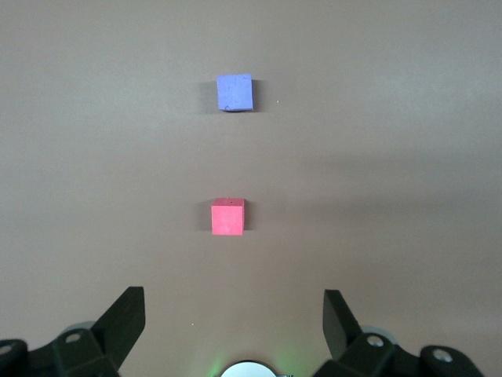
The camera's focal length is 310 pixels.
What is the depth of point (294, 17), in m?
0.563
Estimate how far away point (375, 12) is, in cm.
55.8
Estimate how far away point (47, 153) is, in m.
0.626
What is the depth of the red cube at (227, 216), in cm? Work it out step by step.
True size ≈ 6.6 cm
Endpoints: (211, 216), (245, 216)
Size in pixels = 245 - 211 = 34 px
Distance = focal length · true size / size in pixels = 310 · 6.6 / 34 = 60.2 cm
